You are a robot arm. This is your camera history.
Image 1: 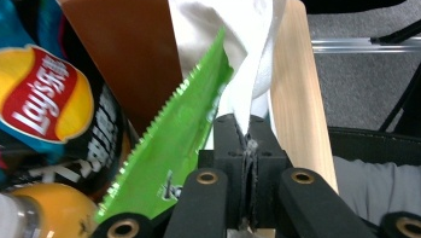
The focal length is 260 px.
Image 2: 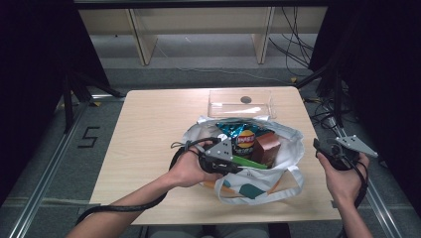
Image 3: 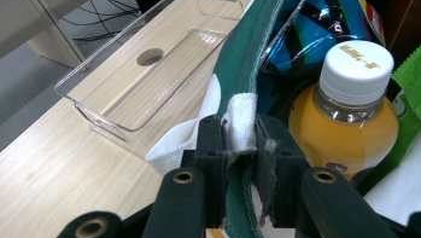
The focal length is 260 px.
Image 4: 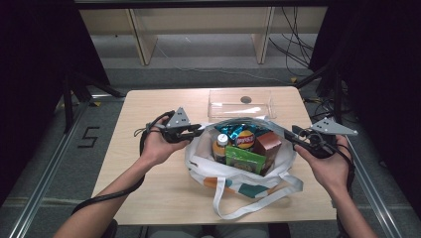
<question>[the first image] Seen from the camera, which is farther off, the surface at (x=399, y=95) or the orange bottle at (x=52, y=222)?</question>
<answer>surface at (x=399, y=95)</answer>
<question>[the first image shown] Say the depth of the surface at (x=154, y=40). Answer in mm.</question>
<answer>154</answer>
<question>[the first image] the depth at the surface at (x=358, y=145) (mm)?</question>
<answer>404</answer>
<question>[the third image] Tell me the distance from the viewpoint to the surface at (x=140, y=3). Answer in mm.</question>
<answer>1424</answer>
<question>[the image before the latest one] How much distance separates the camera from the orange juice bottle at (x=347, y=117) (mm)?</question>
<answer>135</answer>
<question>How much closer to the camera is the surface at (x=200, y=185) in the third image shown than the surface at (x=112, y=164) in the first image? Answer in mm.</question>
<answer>117</answer>
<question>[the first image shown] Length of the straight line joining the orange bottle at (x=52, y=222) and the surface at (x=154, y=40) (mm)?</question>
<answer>107</answer>
